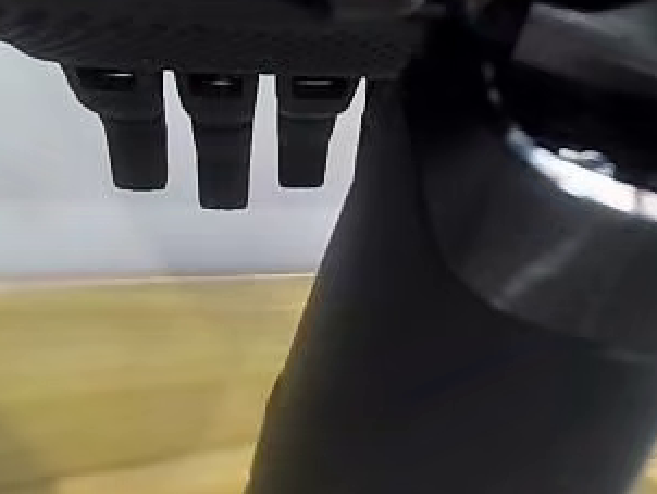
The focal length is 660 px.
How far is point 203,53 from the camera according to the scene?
7.6 centimetres

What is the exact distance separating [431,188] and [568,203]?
0.039 ft

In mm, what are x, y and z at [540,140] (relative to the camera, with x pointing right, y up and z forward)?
(21, 10, 64)

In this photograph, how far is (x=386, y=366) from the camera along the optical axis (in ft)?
0.221

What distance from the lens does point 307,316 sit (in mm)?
78

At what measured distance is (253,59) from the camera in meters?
0.077

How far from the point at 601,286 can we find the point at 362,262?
2.2 cm

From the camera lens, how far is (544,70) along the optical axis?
0.060 metres

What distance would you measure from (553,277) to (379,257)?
0.054ft

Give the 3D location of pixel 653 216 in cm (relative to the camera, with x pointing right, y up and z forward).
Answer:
(2.6, 0.3, 5.4)

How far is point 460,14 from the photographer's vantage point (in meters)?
0.060

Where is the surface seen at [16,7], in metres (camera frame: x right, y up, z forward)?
(-0.029, 0.022, 0.058)

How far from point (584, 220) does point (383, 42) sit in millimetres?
28

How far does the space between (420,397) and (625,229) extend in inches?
0.98

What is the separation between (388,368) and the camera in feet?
0.221

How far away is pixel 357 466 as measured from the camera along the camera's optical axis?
0.237ft

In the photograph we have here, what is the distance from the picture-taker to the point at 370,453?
71 millimetres
